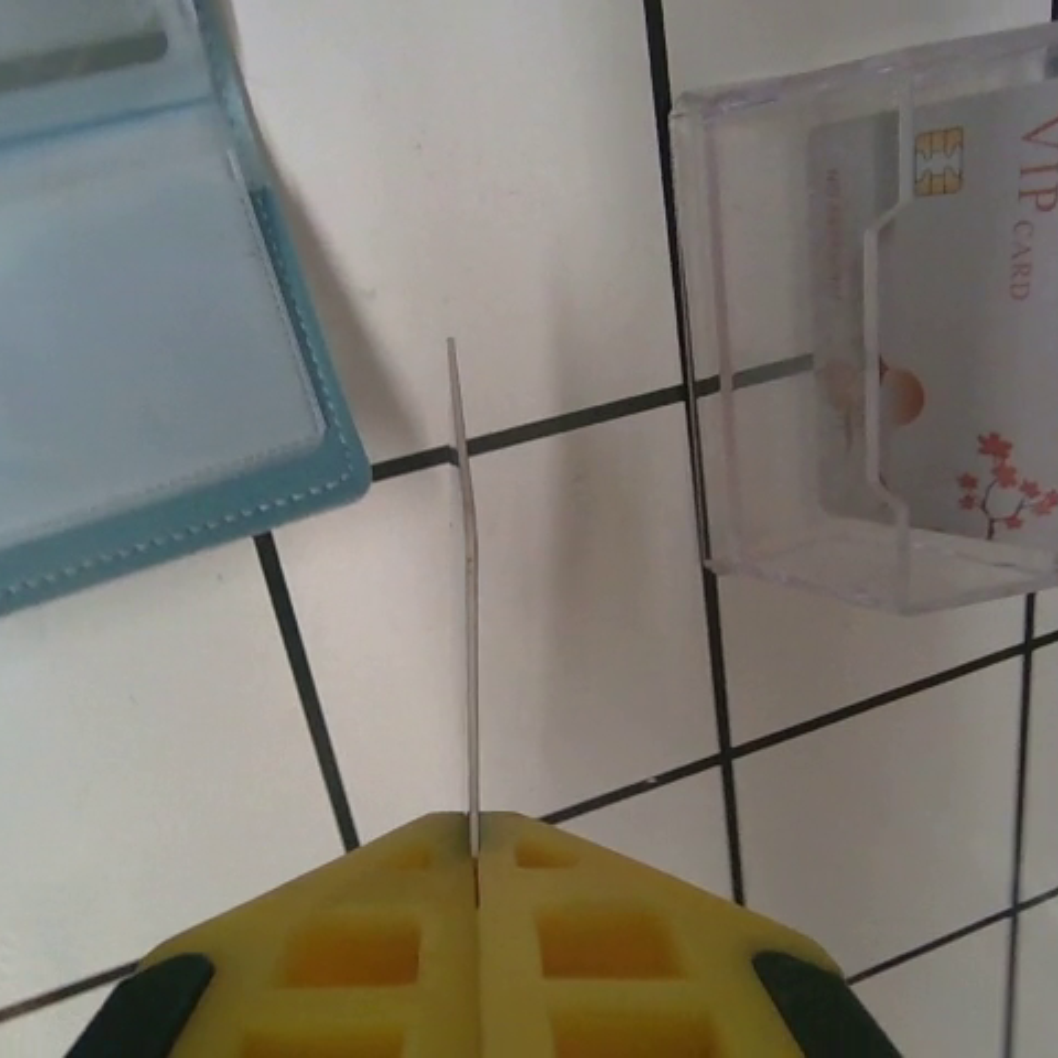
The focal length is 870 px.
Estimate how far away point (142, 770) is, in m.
0.19
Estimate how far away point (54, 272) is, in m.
0.15
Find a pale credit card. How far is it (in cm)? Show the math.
Location: (988, 285)
Edge pixels: (952, 532), (959, 100)
Size in the image = √((959 - 952)² + (532 - 100)²) = 432 px
Actual size ≈ 8.4 cm
Depth = focal length · actual size / size in the image = 870 · 8.4 / 432 = 16.9 cm
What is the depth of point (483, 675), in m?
0.20
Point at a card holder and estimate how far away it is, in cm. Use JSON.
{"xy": [42, 373], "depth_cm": 15.0}
